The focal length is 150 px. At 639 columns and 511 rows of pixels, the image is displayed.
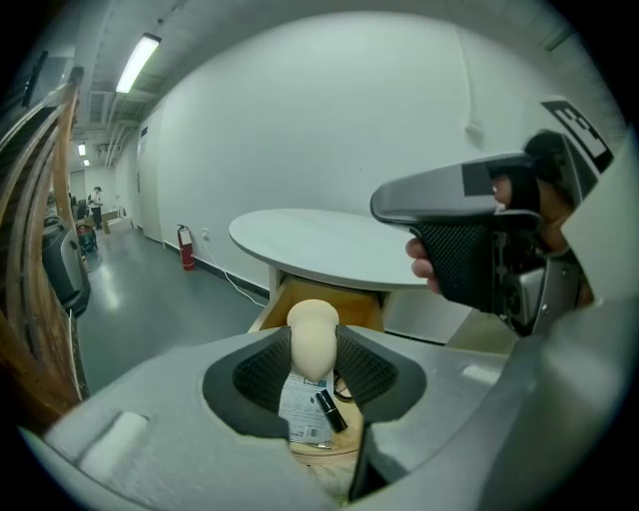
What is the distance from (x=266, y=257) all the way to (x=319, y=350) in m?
0.120

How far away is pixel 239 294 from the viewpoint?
117.1cm

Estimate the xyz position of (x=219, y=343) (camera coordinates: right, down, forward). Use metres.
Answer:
(-0.056, 0.051, 0.069)

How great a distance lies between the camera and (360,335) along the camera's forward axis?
0.089 m

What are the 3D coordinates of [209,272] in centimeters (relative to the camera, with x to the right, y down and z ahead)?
(-112.3, 19.7, 134.5)

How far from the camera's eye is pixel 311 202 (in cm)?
78.3

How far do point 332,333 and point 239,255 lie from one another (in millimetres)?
1192

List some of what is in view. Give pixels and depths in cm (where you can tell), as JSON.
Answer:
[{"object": "drawer", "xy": [366, 306]}, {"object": "red fire extinguisher", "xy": [186, 248], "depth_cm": 123.2}, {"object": "beige egg-shaped makeup sponge", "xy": [313, 333], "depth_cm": 10.4}, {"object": "white printed packet", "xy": [299, 407]}, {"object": "black tube", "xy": [331, 411]}]

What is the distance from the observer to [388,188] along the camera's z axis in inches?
3.50

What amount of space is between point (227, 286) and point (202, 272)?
0.403 meters

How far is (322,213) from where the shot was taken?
2.023ft

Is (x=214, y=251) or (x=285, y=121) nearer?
(x=285, y=121)

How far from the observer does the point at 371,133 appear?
570mm

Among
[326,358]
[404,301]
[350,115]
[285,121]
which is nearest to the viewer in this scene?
[326,358]

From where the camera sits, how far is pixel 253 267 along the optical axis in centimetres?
110.2

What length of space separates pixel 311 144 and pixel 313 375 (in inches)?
34.51

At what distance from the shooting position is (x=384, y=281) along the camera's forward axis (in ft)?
0.513

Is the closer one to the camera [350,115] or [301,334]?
[301,334]
